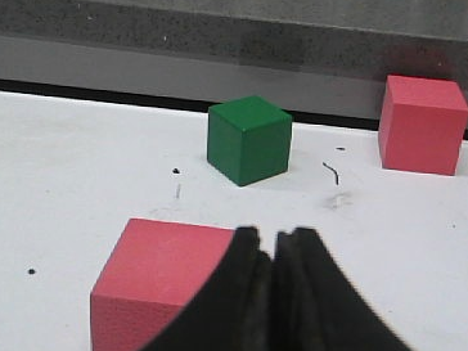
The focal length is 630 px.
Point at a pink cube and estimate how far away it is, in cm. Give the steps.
Location: (426, 112)
Edge pixels: (417, 172), (429, 79)
Size in the image = √((429 − 417)² + (172 − 79)²) = 94 px
Physical size ≈ 8.1 cm
Depth = focal length × physical size / size in the image = 630 × 8.1 / 94 = 54.3 cm
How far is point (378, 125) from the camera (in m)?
0.586
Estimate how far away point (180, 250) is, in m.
0.306
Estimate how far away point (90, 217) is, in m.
0.427
